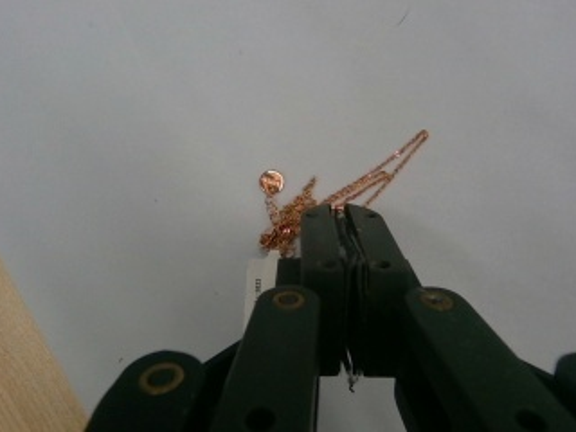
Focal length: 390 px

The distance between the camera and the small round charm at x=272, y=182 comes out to 5 inches.
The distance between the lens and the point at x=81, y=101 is 5 inches.
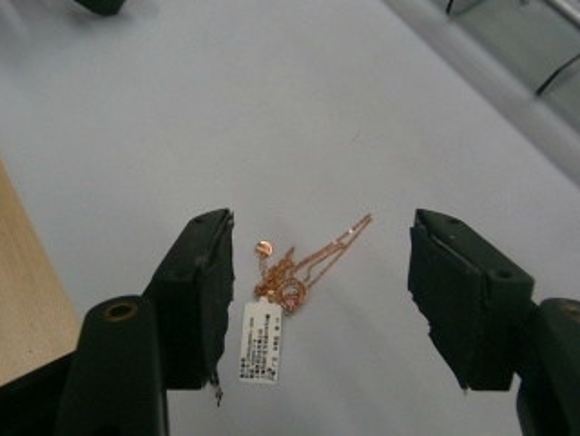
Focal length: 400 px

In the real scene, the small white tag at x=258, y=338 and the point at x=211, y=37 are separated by 6 inches, point to point.
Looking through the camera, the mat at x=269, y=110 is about 8 inches away.
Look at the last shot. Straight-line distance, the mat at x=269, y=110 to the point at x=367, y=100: 2 inches.
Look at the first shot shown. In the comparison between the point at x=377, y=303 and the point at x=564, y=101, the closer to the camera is the point at x=377, y=303.
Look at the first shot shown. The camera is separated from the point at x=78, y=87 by 5 inches.
